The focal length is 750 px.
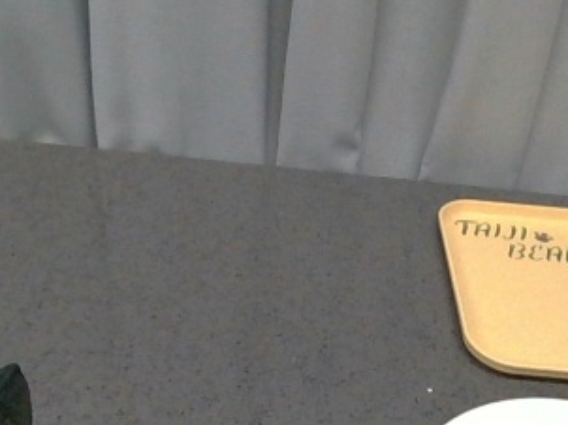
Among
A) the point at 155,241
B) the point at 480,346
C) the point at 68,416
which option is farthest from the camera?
the point at 155,241

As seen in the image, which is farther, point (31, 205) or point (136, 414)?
point (31, 205)

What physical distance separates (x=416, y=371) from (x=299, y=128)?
0.987ft

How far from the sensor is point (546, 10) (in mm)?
638

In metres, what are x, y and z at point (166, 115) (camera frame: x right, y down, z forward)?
(-0.116, -0.095, 0.748)

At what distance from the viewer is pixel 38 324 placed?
0.526 m

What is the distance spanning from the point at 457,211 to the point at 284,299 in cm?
21.3

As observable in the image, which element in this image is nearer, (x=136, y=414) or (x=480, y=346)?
(x=136, y=414)

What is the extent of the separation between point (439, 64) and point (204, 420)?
1.296ft

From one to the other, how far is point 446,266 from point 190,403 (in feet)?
0.869

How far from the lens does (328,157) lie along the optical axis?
745 mm

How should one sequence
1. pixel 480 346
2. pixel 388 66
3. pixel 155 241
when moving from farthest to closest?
pixel 388 66, pixel 155 241, pixel 480 346

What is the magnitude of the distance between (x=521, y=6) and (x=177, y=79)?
31.6 cm

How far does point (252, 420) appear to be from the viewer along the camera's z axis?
45.9 centimetres

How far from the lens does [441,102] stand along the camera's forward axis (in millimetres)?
697

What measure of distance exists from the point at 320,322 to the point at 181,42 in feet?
1.014

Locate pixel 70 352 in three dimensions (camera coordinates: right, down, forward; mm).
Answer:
(-145, 95, 502)

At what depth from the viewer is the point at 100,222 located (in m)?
0.652

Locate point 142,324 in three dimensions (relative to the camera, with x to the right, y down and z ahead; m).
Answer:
(-0.102, 0.081, 0.534)

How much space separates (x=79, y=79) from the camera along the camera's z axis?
75.3 cm

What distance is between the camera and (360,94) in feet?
2.326

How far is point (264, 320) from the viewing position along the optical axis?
54.8 centimetres

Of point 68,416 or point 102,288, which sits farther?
point 102,288
